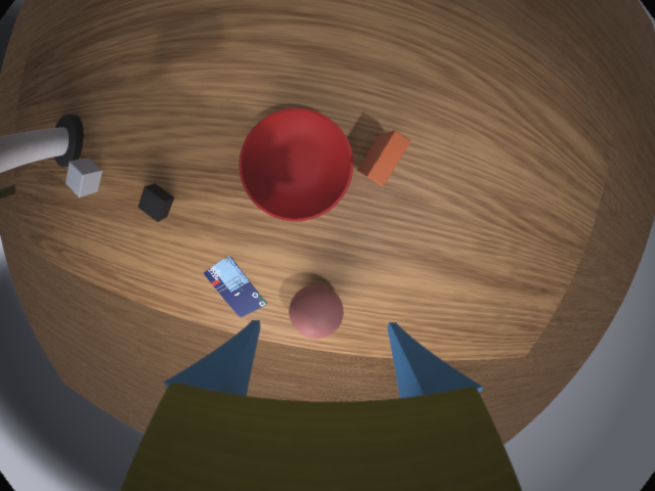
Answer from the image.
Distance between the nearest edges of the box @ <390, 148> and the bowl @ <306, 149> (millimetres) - 8 millimetres
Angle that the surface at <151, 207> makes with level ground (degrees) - 0 deg
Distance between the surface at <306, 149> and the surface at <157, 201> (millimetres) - 192 millimetres
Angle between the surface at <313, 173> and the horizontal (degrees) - 0 deg
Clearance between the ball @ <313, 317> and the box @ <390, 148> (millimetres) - 133 millimetres
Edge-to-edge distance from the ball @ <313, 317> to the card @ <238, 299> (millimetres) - 44 millimetres
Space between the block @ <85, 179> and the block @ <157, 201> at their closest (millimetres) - 109 millimetres
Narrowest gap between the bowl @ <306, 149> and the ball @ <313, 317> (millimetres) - 79 millimetres
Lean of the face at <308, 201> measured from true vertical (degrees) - 50 deg
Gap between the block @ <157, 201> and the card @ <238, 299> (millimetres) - 91 millimetres
